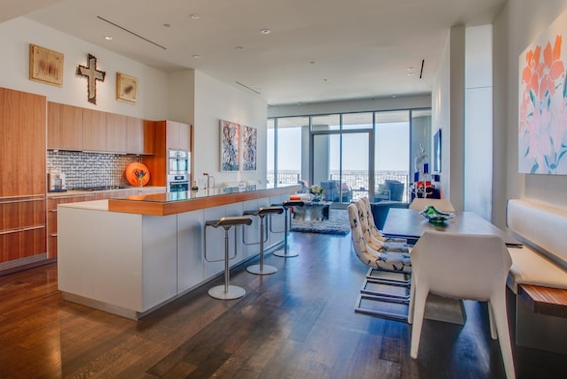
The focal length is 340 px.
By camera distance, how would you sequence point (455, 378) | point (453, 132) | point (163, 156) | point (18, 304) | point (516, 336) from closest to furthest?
point (455, 378), point (516, 336), point (18, 304), point (453, 132), point (163, 156)

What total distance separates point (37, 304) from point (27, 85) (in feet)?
9.73

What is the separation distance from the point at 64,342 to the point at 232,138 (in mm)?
6048

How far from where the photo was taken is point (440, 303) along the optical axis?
9.78ft

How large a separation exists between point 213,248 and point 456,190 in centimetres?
340

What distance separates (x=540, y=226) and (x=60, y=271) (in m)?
4.13

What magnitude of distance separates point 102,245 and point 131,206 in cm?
53

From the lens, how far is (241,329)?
8.82 feet

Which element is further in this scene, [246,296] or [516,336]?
[246,296]

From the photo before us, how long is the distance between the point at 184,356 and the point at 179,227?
1.25m

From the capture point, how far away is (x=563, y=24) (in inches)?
92.1

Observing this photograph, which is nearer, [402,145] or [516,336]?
[516,336]

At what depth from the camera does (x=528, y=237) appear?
2826mm

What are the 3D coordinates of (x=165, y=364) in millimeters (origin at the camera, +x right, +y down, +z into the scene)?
(-754, 1122, 2186)

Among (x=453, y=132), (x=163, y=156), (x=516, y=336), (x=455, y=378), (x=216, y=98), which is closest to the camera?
(x=455, y=378)

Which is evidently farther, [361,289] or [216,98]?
[216,98]

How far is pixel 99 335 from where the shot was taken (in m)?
2.55

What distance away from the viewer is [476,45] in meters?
5.18

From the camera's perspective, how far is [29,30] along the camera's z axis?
453cm

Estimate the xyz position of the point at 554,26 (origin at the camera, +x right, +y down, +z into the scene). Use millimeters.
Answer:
(1945, -1166, 2473)

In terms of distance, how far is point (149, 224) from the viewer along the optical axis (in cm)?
288

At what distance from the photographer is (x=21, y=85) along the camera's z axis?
4.42 m

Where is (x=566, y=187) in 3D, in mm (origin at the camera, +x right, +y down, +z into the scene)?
(2009, -17, 2448)
